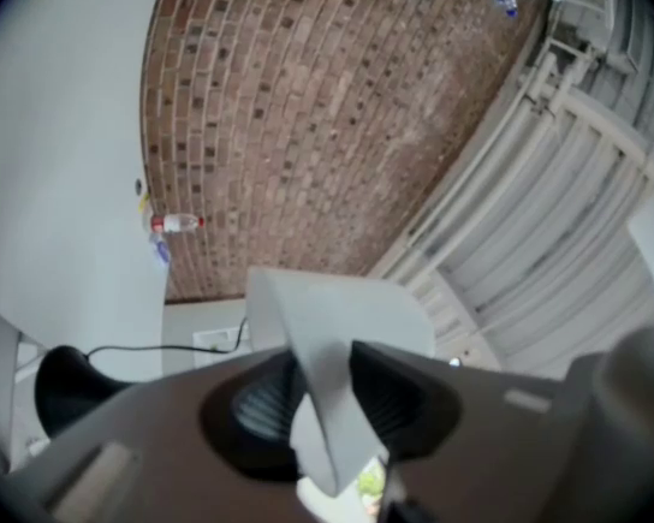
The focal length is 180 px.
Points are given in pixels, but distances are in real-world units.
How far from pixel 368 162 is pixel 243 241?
0.849 m

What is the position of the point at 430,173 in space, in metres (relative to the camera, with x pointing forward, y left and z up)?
(1.131, -0.761, 0.637)

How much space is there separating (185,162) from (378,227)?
1.317 meters

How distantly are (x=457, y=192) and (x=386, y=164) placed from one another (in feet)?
2.068

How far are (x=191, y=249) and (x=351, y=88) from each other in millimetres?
1147

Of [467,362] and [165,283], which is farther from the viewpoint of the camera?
[467,362]

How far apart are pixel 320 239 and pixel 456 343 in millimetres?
1662

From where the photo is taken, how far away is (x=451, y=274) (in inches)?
60.80

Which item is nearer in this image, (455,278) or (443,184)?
(443,184)

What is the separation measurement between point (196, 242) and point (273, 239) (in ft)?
1.487

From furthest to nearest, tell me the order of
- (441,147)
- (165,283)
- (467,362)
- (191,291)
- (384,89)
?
(467,362) → (191,291) → (441,147) → (165,283) → (384,89)

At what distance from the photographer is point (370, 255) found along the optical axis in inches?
68.40

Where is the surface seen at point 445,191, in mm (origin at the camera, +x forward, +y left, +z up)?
(1212, -929, 541)

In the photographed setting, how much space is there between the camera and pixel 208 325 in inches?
45.13

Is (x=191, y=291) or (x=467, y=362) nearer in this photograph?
(x=191, y=291)

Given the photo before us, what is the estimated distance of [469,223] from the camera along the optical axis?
1.052 meters

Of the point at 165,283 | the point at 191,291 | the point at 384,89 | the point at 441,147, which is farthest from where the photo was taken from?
the point at 191,291

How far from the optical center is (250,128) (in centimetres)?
57.5

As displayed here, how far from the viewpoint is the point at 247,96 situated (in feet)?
1.569

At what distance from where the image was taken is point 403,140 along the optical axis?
0.844m

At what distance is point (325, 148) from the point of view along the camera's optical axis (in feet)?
2.497

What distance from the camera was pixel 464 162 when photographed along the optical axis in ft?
3.426

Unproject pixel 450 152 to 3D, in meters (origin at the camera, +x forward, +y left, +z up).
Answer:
(1.015, -0.880, 0.773)
